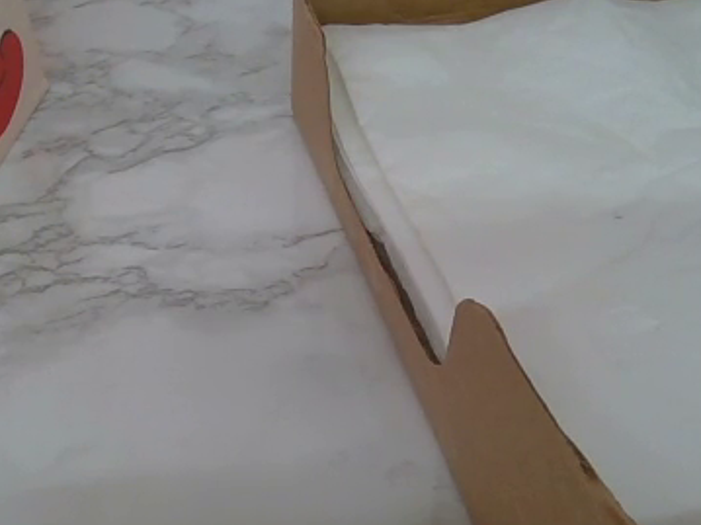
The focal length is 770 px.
[request] Given the spot at pixel [280, 436] and the spot at pixel [698, 36], return the one farther from the camera.
[reply] spot at pixel [698, 36]
[request] For this image, determine the depth of the spot at pixel [475, 131]. I need it in mm.
[reply] 224
[request] depth of the spot at pixel [362, 24]
I need it in mm.
[reply] 259
[request] Tell me the distance from the camera to the spot at pixel [227, 149]. I need it in mm.
[reply] 261
